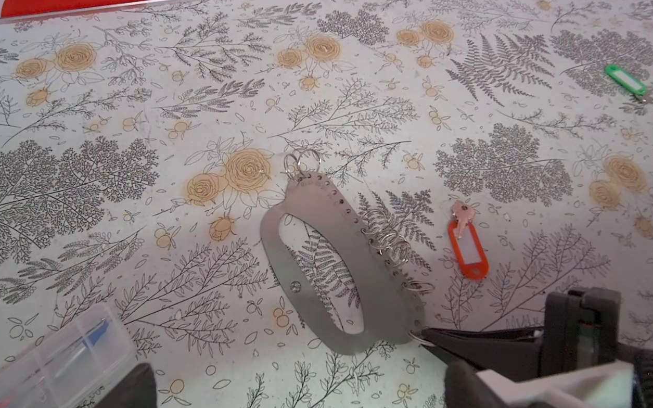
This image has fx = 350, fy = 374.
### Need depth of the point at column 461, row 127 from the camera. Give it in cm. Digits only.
36.3

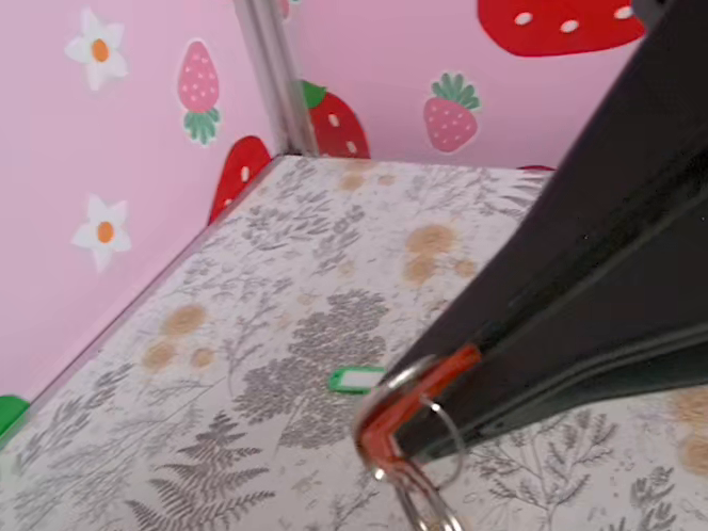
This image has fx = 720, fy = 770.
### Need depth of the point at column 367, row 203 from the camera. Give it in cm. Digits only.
70.4

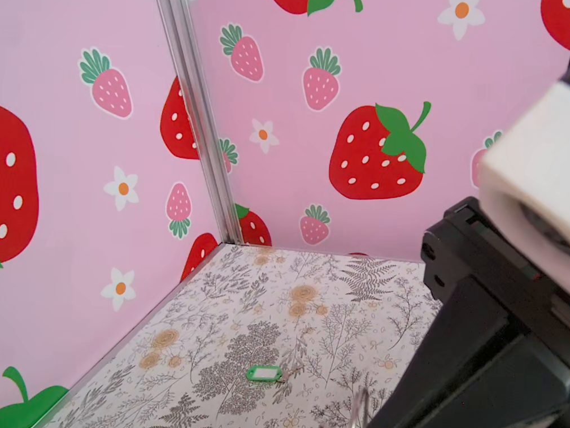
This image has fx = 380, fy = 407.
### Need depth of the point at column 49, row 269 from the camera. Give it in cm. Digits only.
56.1

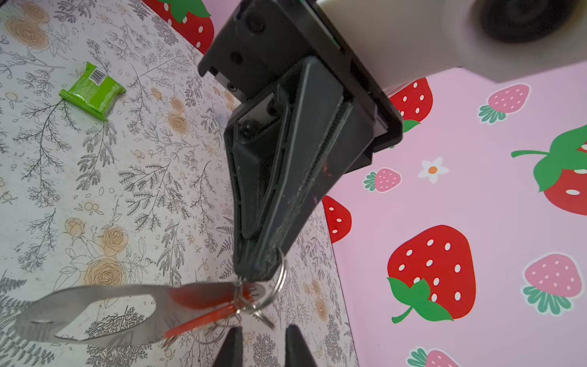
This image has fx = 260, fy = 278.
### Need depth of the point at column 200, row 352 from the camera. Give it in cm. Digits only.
29.1

